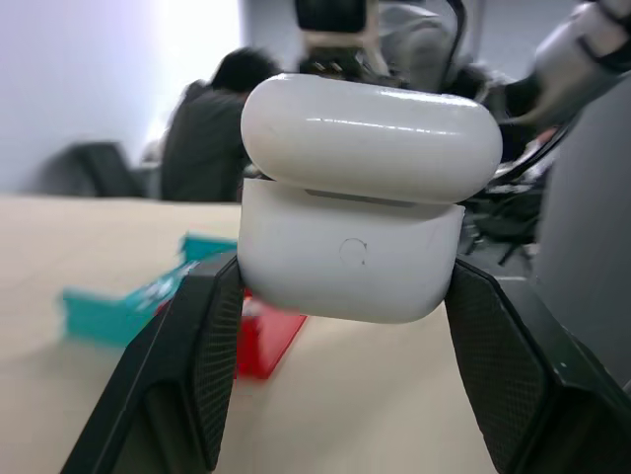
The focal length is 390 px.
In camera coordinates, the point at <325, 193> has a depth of 8.3 cm.
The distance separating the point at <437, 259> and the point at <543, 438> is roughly 3.8 cm.
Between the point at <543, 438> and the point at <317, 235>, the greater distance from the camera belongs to the point at <317, 235>.
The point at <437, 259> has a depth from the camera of 8.5 cm.
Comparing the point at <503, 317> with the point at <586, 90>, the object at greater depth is the point at <586, 90>.
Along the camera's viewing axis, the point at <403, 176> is 7.5 cm out.
